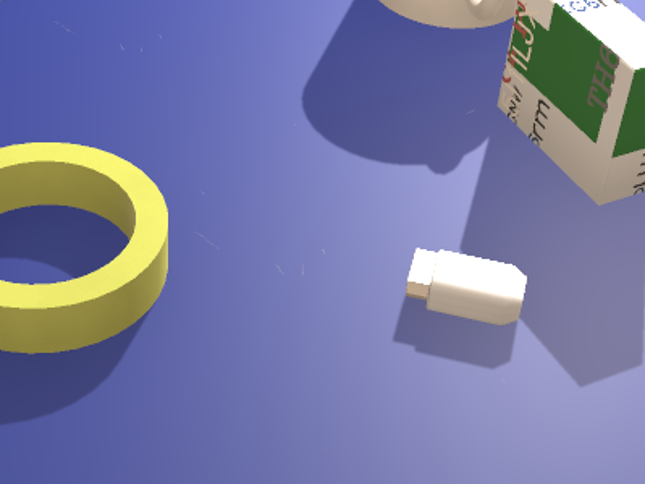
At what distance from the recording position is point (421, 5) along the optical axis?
732mm

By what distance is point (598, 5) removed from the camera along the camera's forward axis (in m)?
0.623

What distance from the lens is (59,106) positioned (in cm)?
65.9

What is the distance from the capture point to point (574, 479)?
515mm

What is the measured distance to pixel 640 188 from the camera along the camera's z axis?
0.641 m

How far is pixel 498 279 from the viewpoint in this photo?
1.864 ft

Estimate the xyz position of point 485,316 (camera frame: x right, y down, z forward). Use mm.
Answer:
(65, 30, 567)

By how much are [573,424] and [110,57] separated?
0.300 m

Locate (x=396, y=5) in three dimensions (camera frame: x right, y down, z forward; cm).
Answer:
(3.9, -12.4, 74.1)

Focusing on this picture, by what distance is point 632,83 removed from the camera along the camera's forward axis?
59.0 cm

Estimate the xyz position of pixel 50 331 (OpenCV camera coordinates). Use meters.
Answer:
(-0.103, 0.034, 0.532)

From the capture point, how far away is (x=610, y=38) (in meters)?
0.603

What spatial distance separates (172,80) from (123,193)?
0.385 feet

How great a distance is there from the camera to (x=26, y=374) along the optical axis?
20.88 inches
